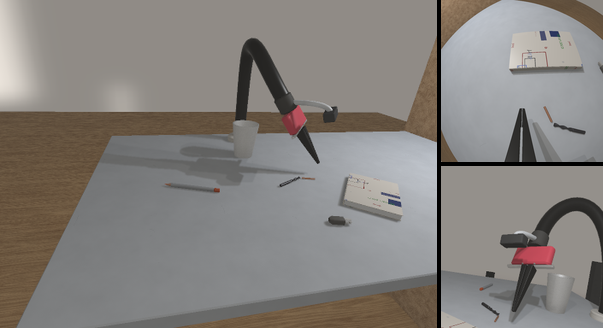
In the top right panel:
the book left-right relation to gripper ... right
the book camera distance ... 18 centimeters
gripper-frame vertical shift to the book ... up by 10 centimeters
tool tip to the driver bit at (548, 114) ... 6 centimeters
